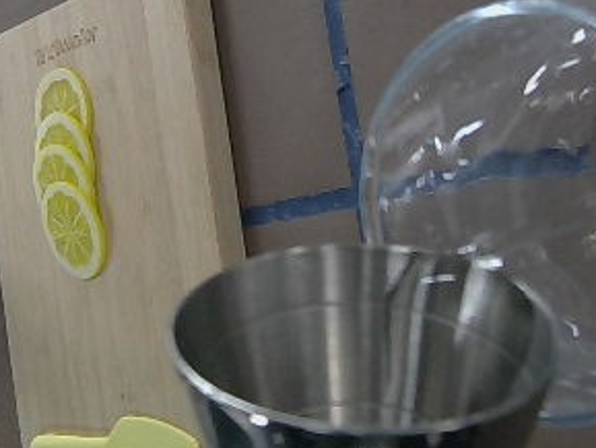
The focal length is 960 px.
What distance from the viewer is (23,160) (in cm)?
61.3

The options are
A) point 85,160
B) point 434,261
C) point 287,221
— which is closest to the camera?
point 434,261

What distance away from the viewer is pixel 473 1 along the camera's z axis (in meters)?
0.38

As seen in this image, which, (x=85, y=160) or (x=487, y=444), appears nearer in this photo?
(x=487, y=444)

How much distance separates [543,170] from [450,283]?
0.092 feet

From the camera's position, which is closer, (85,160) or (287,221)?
(287,221)

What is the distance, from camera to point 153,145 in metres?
0.51

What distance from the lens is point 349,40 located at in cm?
42.5

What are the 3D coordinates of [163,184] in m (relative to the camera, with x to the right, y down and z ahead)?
(-0.071, -0.021, 0.509)

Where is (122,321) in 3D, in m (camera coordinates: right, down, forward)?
(-0.099, 0.055, 0.550)

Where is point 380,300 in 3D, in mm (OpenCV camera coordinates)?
(16, 15, 194)

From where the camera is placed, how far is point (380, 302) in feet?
0.64

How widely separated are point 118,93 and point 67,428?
216 millimetres

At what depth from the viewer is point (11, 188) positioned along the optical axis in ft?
2.06

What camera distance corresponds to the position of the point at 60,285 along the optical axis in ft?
1.96

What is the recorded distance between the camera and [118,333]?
21.84 inches

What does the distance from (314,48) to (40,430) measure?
334 mm

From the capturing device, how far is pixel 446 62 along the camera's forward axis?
15.6cm

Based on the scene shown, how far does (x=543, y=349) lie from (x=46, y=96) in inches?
18.41

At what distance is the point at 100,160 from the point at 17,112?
0.325 feet

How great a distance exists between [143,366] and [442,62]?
0.41 m

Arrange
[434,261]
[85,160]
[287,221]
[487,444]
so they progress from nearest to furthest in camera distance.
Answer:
1. [487,444]
2. [434,261]
3. [287,221]
4. [85,160]

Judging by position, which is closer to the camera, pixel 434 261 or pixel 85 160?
pixel 434 261
